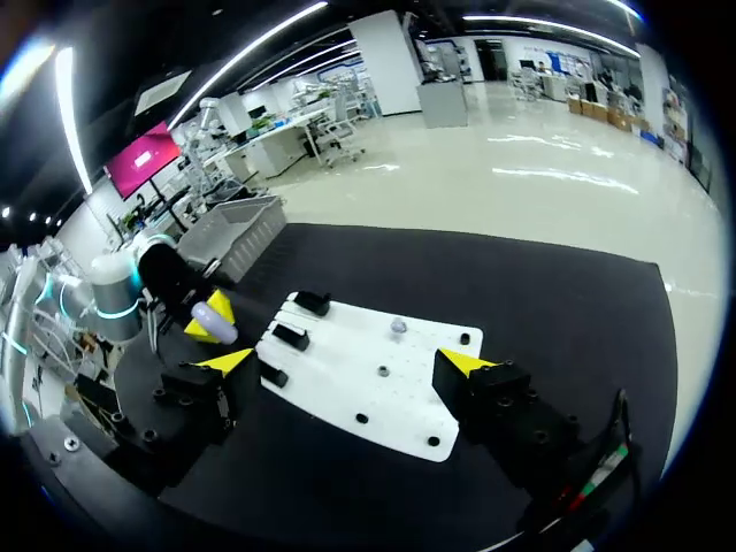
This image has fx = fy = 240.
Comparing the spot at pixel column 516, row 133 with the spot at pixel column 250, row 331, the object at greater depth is the spot at pixel column 516, row 133.
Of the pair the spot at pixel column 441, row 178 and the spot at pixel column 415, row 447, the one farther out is the spot at pixel column 441, row 178.
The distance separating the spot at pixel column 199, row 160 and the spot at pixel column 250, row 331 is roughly 2.90 meters.
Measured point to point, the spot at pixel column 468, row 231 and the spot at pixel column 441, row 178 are 0.82 meters apart.
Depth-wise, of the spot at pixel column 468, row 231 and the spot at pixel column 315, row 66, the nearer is the spot at pixel column 468, row 231.
